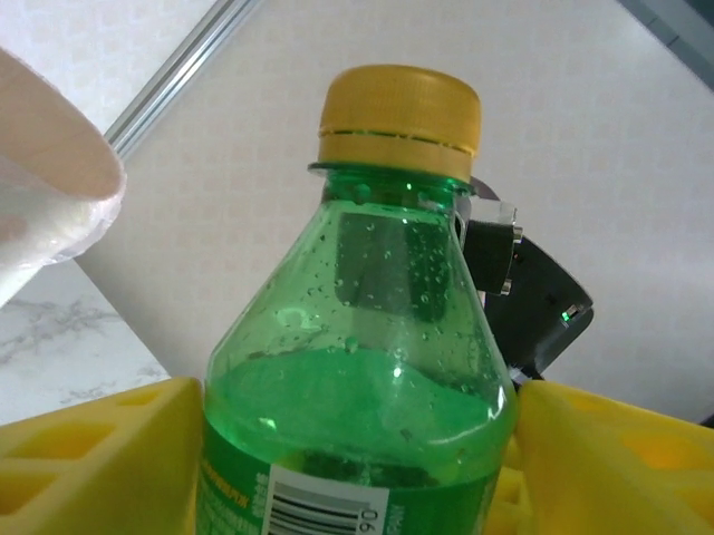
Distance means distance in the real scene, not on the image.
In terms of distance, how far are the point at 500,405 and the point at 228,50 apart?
0.84 metres

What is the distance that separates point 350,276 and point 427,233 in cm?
2.0

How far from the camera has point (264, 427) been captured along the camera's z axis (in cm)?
7.9

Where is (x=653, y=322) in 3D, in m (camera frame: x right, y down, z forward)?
(0.467, 0.090, 0.678)

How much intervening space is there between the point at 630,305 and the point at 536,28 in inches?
18.26

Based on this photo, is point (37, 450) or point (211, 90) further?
point (211, 90)

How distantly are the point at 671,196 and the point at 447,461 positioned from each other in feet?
2.51

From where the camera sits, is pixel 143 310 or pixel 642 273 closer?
pixel 642 273

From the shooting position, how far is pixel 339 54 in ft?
2.43

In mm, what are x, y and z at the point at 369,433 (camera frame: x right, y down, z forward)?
(3, 30, 77)

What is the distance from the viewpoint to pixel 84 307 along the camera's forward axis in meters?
0.71

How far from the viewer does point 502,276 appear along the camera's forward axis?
0.708ft

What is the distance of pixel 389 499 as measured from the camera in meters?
0.07

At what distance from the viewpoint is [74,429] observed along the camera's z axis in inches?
2.82

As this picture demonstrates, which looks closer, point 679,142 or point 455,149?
point 455,149

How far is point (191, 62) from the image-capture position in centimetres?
76.1

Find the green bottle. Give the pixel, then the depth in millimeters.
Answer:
[357, 368], 82 millimeters

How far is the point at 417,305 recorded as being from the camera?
0.09m
